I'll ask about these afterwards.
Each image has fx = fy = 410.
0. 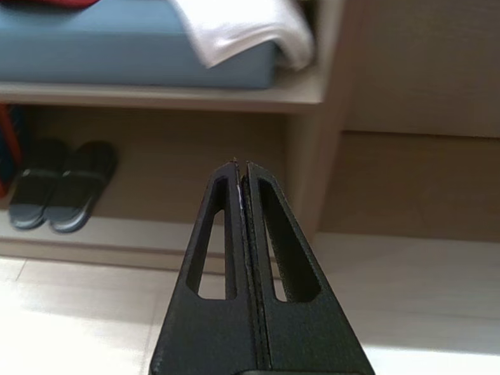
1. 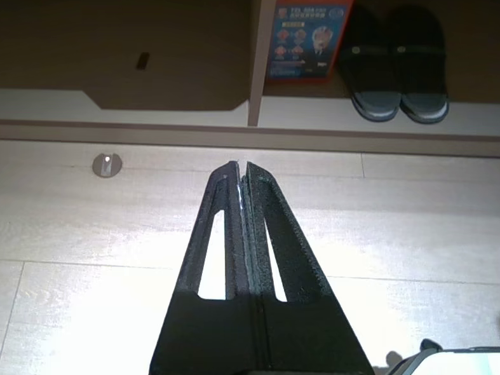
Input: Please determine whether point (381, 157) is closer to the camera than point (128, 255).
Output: no
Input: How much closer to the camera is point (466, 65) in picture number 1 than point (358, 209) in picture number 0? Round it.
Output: 6 in
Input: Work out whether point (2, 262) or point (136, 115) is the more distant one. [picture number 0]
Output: point (136, 115)
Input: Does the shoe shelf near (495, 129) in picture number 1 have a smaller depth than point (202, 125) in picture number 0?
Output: yes
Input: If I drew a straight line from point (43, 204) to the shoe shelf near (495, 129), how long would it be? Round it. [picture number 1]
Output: 33 in
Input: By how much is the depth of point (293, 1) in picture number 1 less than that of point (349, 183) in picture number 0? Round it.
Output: 17 in
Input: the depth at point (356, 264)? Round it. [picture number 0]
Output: 36 in
